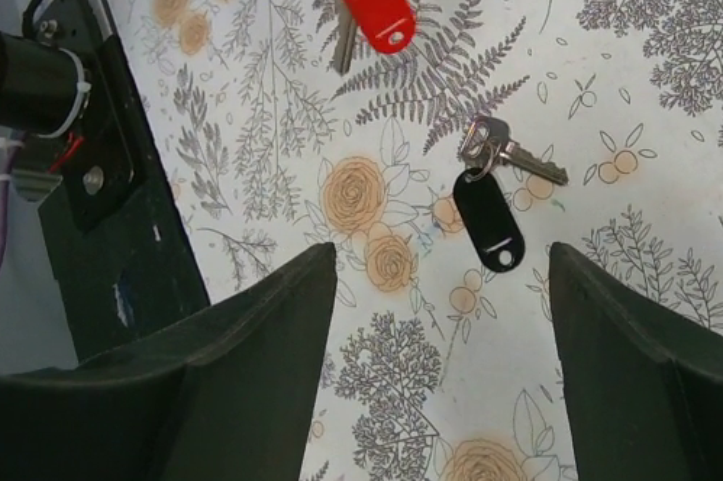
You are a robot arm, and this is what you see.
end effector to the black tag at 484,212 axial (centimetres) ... 7.0
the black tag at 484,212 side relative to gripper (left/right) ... right
